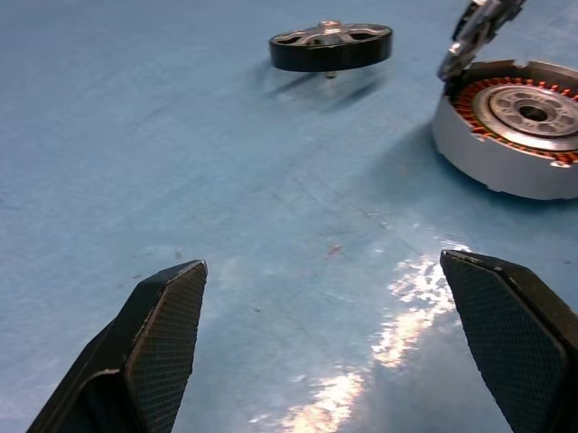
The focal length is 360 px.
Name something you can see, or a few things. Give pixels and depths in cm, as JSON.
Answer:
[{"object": "housing", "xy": [516, 122], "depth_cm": 17.7}, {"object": "rotor", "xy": [331, 45], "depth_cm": 21.6}]

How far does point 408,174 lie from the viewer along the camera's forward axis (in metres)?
0.198

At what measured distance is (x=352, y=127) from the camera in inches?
8.82

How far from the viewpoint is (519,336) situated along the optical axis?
0.230ft

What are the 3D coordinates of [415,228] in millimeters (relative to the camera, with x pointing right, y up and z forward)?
(62, -5, 175)

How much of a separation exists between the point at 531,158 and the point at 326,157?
0.100 metres

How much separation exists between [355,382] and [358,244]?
6.3cm

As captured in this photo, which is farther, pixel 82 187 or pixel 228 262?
pixel 82 187

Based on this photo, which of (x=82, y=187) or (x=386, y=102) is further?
(x=386, y=102)

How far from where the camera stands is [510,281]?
0.248ft

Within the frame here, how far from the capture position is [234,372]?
0.430ft

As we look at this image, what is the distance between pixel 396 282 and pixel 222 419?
0.088m

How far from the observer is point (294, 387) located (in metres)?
0.128

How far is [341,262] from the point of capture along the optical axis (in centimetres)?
16.3

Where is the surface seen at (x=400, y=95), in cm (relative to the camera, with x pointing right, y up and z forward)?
(7.8, 8.7, 24.8)

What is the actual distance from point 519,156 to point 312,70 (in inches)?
5.06

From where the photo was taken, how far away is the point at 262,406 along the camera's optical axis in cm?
12.4

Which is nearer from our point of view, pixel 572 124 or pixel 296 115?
pixel 572 124
